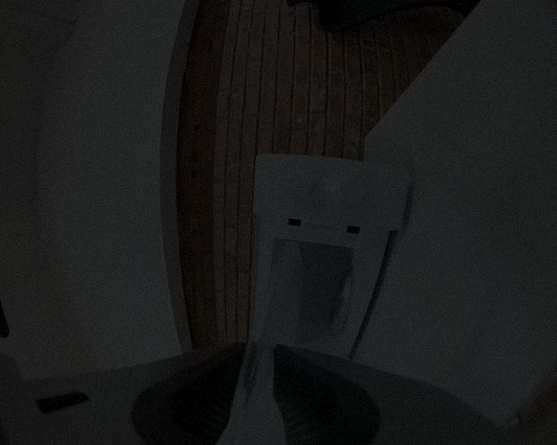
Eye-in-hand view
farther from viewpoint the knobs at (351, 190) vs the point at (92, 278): point at (92, 278)
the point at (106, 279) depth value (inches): 27.1
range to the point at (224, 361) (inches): 2.8
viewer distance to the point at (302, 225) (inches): 12.8
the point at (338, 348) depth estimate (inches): 15.2
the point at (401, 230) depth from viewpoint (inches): 12.2
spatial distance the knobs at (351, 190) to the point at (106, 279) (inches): 45.2
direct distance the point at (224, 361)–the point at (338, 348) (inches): 17.2
